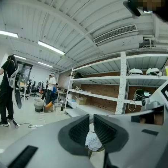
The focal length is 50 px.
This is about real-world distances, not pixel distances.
Give an estimate of the distance between the spot at <70, 55> and the spot at <86, 56>.
The direct distance between the spot at <70, 55> and the spot at <86, 56> works out to 1.0 metres.
Is the spot at <70, 55> further back in the scene than the spot at <55, 119>? Yes or no?
Yes
The spot at <124, 47> is how far from the camera?
Relative to the camera, the spot at <124, 47> sits at a depth of 1.3 metres.
What's the camera's distance to the spot at <87, 58>?
The depth of the spot at <87, 58> is 3.0 metres.
The spot at <86, 56> is how far from the camera?
The photo places the spot at <86, 56> at a depth of 2.9 metres.
For this image, determine the depth of the spot at <55, 88>.
The camera is separated from the spot at <55, 88> by 3.2 metres.
How far back from the lens is the spot at <103, 79>?
Relative to the camera, the spot at <103, 79> sits at a depth of 1.3 metres.
